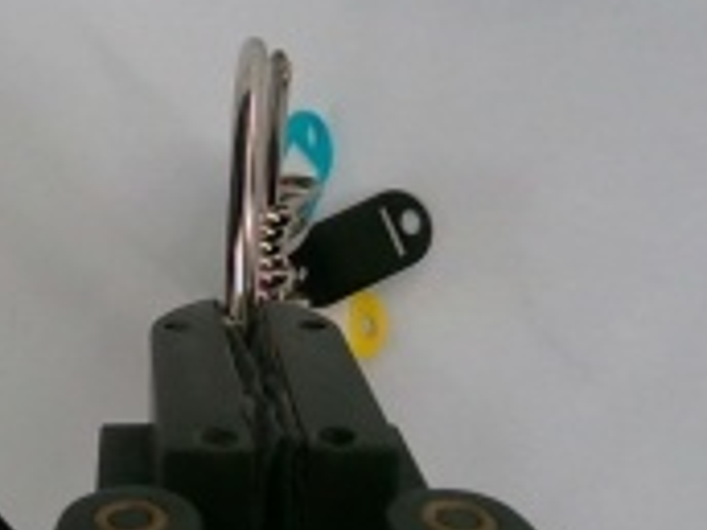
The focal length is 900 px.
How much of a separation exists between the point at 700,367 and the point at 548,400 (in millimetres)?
39

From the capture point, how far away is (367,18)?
25.4 centimetres

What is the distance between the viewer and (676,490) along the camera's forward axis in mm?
264

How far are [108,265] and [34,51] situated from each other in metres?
0.07

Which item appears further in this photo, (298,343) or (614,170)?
(614,170)

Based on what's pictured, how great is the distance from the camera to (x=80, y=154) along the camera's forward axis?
0.26 metres

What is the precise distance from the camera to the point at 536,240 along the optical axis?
0.26m

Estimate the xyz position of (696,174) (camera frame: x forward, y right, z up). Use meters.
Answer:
(0.254, 0.085, 0.023)

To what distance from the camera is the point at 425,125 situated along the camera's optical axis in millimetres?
256

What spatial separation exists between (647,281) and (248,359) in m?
0.17

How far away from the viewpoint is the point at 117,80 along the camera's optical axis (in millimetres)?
259

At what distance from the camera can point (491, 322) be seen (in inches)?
10.28

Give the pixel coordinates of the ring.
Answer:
(248, 166)

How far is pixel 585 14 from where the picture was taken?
0.25 meters

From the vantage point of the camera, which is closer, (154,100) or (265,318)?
(265,318)

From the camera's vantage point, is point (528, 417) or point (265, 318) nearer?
point (265, 318)

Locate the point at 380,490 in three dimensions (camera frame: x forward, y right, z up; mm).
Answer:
(82, 2, -20)

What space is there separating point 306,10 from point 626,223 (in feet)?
0.34
